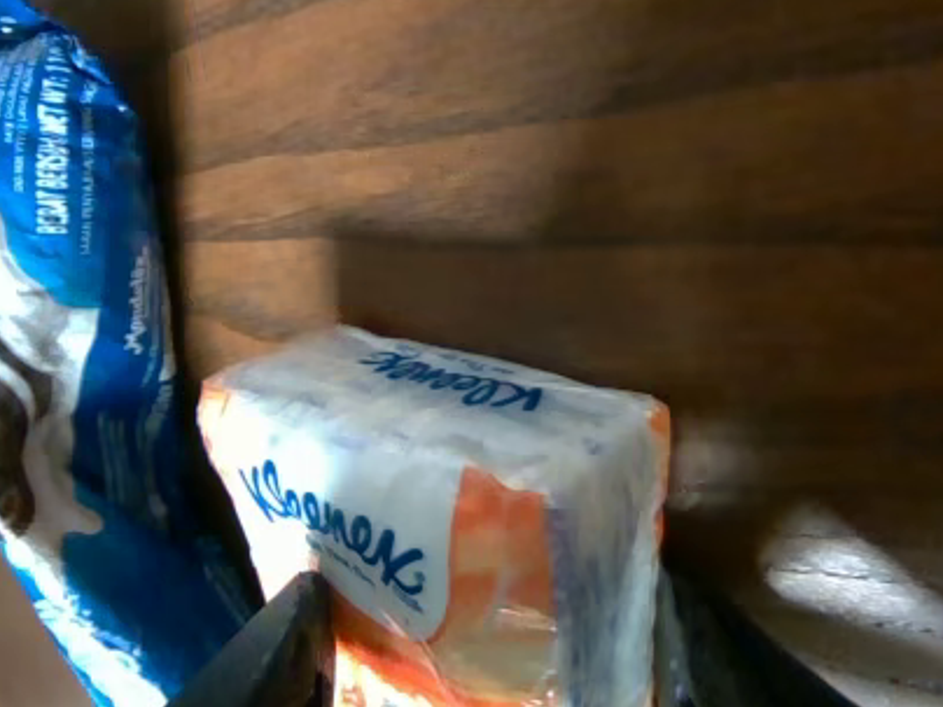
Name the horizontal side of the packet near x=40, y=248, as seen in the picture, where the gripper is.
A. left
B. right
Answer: B. right
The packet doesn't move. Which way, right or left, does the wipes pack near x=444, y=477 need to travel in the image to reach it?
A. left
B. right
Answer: A. left
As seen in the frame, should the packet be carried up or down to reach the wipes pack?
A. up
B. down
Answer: B. down
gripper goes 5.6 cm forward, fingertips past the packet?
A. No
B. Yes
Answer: B. Yes
